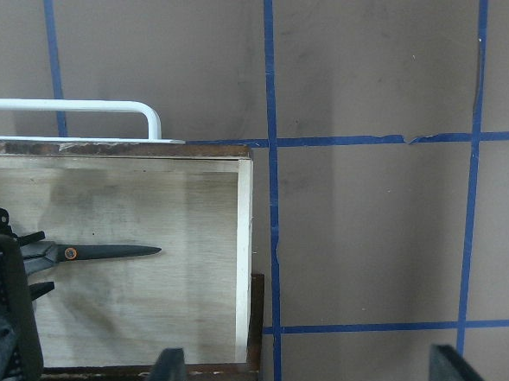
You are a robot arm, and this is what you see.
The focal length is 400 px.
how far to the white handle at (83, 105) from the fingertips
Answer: Roughly 26.4 centimeters.
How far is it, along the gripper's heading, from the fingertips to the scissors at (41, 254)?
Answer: That'd be 18.9 centimeters.
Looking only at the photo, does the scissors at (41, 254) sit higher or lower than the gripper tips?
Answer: In the photo, the scissors at (41, 254) appears higher than the gripper tips.
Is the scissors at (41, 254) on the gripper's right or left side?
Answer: For the scissors at (41, 254), it's left.
